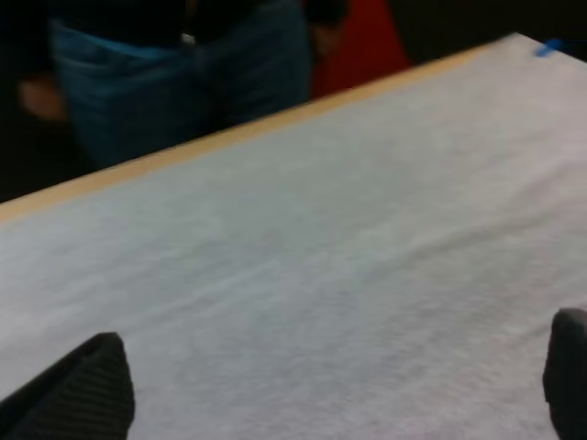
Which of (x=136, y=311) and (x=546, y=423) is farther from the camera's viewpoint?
(x=136, y=311)

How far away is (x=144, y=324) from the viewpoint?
1.471 ft

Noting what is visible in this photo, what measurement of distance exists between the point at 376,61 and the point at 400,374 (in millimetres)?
780

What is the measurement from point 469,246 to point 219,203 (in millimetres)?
238

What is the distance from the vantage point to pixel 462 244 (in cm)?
47.7

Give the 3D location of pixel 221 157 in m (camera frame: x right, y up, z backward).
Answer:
(-0.090, 0.079, -0.604)

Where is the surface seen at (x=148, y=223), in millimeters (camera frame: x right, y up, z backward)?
(-151, 6, -540)

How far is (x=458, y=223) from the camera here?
1.630ft

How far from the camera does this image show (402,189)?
0.539 metres

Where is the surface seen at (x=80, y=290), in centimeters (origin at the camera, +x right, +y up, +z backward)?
(-19.4, -5.2, -48.6)

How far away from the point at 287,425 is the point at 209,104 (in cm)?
58.3

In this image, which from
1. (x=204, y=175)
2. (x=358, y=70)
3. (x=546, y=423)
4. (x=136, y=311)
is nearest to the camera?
(x=546, y=423)

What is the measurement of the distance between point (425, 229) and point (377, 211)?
0.049m

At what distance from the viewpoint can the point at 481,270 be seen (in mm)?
453

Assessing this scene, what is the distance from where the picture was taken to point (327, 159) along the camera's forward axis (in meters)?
0.585

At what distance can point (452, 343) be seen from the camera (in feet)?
1.329

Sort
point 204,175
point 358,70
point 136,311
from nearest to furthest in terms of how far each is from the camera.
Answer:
point 136,311 → point 204,175 → point 358,70

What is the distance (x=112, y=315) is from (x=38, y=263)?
0.112 m

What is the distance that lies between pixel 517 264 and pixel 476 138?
187 mm

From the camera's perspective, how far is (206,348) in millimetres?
423

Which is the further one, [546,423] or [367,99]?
[367,99]

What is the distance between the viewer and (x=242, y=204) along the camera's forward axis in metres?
0.545

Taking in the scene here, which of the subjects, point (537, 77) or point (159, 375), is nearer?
point (159, 375)
